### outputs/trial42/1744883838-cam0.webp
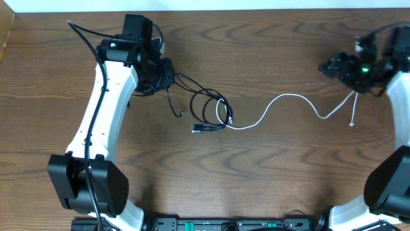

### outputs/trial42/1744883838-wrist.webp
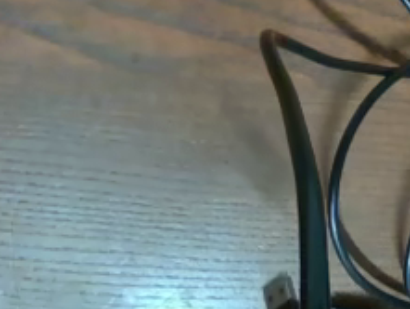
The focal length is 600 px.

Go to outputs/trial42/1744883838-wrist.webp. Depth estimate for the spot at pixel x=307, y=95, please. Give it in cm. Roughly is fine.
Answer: Roughly 26 cm from the viewpoint.
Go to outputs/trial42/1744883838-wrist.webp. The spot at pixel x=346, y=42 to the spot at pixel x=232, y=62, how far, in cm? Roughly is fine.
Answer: It comes to 5 cm.
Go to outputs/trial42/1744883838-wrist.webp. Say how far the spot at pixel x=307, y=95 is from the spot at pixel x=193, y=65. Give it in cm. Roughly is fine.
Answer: It's about 5 cm.
